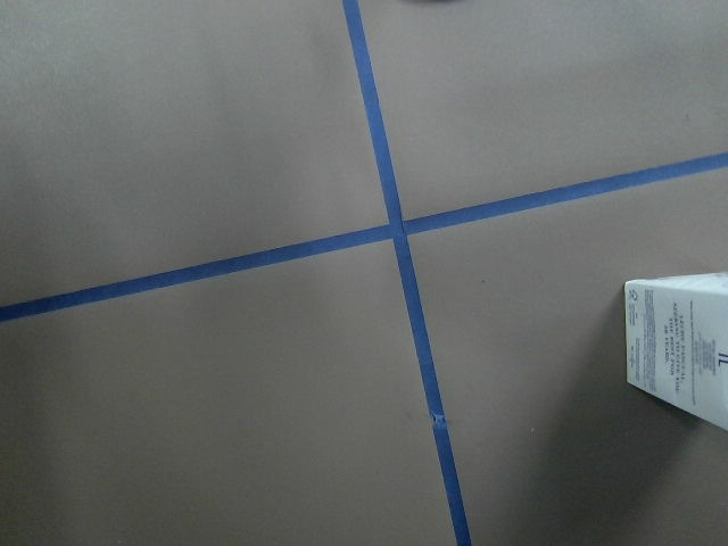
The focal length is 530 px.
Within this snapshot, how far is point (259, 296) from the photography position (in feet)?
1.174

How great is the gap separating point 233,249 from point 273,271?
0.030 meters

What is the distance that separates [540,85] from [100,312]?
13.06 inches

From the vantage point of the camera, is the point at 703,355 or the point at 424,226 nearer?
the point at 703,355

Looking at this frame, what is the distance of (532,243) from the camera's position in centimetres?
35.6

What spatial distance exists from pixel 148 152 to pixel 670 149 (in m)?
0.348

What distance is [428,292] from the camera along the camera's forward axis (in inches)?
14.09

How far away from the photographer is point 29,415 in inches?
14.26

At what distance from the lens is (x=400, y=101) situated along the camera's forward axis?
351 millimetres

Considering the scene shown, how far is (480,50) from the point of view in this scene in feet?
1.145

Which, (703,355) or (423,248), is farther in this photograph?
(423,248)

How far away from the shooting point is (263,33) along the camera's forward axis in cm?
34.9

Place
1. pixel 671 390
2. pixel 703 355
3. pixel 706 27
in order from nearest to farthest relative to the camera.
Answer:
1. pixel 703 355
2. pixel 671 390
3. pixel 706 27

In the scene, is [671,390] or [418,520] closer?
[671,390]

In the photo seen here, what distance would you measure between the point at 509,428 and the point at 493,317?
77mm

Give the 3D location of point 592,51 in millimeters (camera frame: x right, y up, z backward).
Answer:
(150, 148, -349)

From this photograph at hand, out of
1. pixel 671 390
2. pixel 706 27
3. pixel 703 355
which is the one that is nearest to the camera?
pixel 703 355

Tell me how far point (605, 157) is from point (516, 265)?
0.304ft

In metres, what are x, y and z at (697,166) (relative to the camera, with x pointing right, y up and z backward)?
(0.223, 0.073, -0.353)

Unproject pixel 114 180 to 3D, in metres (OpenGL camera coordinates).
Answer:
(-0.167, 0.064, -0.354)

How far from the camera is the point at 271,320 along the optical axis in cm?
35.9

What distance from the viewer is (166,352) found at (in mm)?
360

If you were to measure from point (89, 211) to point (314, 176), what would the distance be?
15.3cm
